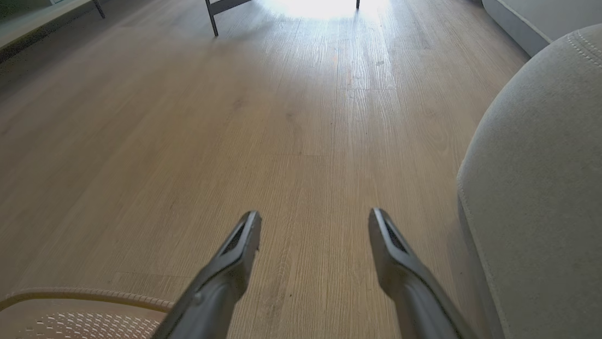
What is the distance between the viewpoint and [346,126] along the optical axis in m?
0.67

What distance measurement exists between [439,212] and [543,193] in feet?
0.87

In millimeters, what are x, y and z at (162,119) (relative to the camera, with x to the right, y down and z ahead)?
(-384, -139, 762)

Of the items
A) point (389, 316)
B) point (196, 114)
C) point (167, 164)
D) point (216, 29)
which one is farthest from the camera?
point (216, 29)

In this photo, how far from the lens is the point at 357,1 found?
1.25 meters

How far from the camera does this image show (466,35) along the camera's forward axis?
96.0 centimetres

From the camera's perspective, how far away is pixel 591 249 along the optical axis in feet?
0.56

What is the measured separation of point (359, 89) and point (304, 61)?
254 millimetres

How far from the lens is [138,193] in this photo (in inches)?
22.88

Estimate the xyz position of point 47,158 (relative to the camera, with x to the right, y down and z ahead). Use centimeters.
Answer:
(-65.0, -2.7, 69.4)

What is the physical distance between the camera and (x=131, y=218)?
1.763 feet

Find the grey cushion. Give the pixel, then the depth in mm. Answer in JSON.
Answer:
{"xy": [564, 197], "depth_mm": 196}

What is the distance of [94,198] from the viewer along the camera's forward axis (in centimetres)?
58.4

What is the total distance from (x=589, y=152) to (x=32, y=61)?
174.5 cm

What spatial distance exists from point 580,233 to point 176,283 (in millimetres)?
495

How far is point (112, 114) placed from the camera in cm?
80.4

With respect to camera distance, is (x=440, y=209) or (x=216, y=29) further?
(x=216, y=29)

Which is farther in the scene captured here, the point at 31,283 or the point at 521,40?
the point at 521,40
